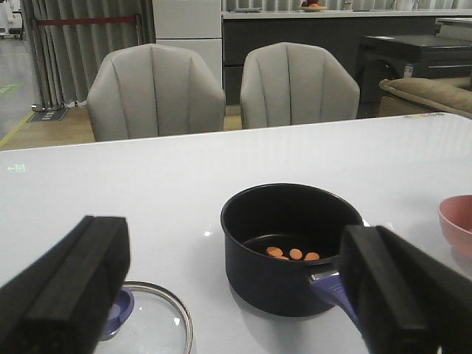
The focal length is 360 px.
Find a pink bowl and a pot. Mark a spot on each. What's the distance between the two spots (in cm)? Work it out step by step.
Pink bowl: at (454, 210), depth ≈ 52.4 cm
Pot: at (285, 217), depth ≈ 52.4 cm
Difference in the image plane ≈ 24.2 cm
Depth difference = 52.4 − 52.4 = 0.0 cm
Straight-line distance = √(difference in the image plane² + depth difference²) = √(24.2² + 0.0²) = 24.2 cm
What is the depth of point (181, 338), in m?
0.385
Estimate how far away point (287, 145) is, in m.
0.879
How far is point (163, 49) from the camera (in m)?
1.366
